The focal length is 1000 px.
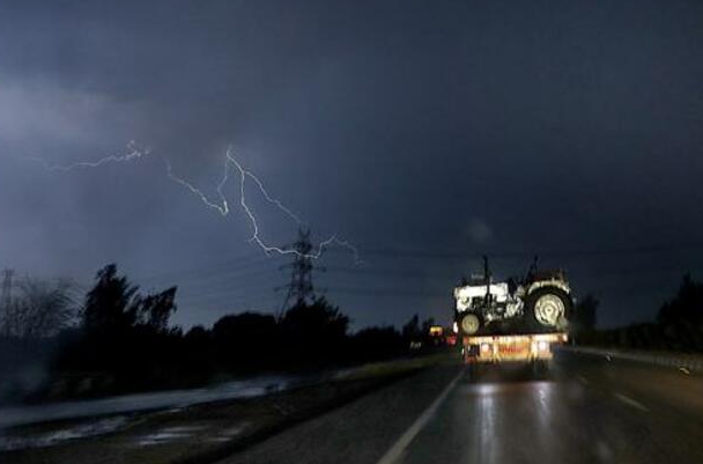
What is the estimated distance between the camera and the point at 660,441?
14.3 meters

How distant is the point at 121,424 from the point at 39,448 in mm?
5144

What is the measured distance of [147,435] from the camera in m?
16.6

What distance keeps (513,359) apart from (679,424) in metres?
14.7

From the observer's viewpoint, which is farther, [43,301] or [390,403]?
[43,301]

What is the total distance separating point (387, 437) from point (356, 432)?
132 centimetres

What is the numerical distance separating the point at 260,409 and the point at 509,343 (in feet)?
37.5

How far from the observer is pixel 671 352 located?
6788 centimetres

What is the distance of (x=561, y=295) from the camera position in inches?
1248

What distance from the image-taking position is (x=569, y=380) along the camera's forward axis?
3199 centimetres

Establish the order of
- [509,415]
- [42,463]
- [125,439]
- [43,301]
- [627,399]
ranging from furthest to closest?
1. [43,301]
2. [627,399]
3. [509,415]
4. [125,439]
5. [42,463]

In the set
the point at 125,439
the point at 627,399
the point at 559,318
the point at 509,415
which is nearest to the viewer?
the point at 125,439

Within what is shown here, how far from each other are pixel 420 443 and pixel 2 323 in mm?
37325

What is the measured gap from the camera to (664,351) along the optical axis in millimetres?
72121

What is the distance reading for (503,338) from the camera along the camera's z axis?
31874 millimetres

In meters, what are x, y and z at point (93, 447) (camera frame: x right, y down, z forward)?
(-3.90, 3.24, 15.04)

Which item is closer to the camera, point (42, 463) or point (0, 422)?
point (42, 463)

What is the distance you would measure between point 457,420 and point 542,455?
18.7ft

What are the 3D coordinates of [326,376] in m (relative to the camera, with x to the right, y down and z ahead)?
(-1.17, 6.82, 47.05)

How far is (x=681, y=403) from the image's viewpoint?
22.0 meters

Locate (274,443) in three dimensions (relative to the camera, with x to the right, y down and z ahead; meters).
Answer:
(-1.19, 3.29, 15.48)

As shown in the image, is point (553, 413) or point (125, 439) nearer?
point (125, 439)

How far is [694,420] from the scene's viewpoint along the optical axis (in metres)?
17.7
